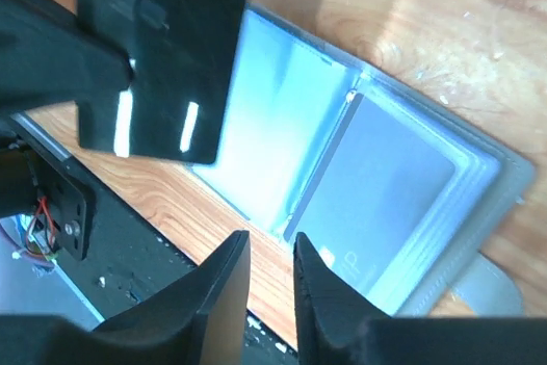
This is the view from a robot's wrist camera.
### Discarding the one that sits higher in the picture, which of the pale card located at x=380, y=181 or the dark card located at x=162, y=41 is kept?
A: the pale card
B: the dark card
A

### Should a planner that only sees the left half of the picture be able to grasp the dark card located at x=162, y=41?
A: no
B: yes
B

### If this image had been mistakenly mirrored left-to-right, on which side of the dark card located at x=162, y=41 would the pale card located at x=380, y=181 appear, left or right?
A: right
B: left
B

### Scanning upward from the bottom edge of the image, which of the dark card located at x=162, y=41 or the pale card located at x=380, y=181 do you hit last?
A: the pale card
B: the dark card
B

